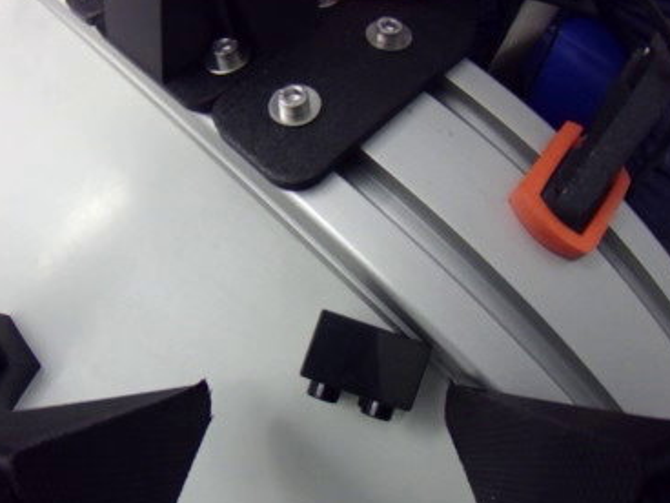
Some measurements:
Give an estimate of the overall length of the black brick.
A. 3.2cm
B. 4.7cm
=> A. 3.2cm
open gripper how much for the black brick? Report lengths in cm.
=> 1.9cm
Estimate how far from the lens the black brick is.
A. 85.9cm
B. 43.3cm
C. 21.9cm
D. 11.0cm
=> D. 11.0cm
